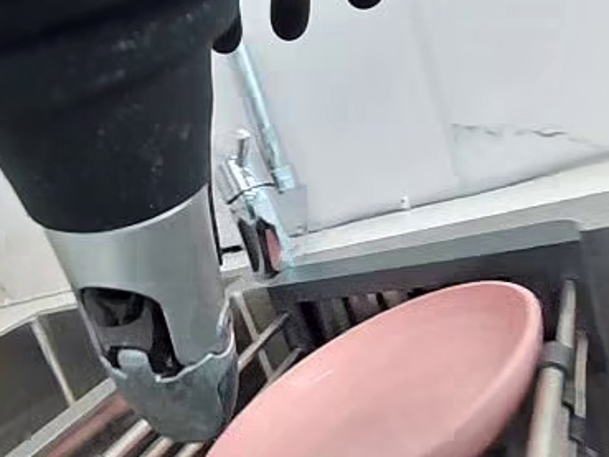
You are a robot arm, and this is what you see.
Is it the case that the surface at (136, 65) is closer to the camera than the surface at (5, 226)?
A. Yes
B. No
A
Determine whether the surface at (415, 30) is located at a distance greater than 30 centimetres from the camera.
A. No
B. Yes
B
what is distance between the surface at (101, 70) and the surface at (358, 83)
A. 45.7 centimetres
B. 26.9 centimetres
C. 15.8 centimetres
A
